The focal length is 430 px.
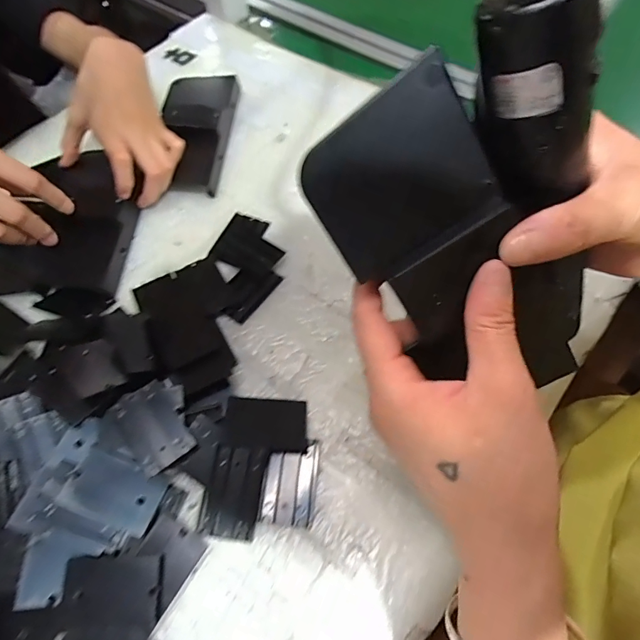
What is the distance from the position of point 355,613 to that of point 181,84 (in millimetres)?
503

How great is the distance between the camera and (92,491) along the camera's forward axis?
0.265 meters

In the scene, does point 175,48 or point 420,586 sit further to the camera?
point 175,48

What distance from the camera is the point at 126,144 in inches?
14.31

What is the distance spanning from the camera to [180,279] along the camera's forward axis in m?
0.360

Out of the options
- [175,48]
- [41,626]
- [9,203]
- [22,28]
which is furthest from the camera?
[22,28]

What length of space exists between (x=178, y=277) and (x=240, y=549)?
0.214 meters

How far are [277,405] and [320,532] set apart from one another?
0.086 m

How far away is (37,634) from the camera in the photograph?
24.6 centimetres

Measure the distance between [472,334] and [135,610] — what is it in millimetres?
244

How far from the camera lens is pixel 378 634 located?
0.796 feet

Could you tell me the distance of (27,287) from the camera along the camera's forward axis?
367 mm

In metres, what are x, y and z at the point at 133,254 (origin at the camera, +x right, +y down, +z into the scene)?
(-0.165, -0.058, 0.382)

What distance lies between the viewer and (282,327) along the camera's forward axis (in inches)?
13.36

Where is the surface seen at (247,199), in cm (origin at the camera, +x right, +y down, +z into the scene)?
(-6.8, -11.3, 40.3)

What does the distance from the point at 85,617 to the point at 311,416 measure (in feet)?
0.570

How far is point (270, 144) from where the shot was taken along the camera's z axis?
444 mm

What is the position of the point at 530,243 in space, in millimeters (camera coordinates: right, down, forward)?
(84, -30, 171)

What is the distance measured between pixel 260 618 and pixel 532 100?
29.2 cm

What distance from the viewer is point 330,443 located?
0.977ft

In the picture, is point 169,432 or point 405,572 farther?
point 169,432

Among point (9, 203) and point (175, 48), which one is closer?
point (9, 203)

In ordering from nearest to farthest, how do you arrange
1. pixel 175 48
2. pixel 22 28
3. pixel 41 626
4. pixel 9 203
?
1. pixel 41 626
2. pixel 9 203
3. pixel 175 48
4. pixel 22 28
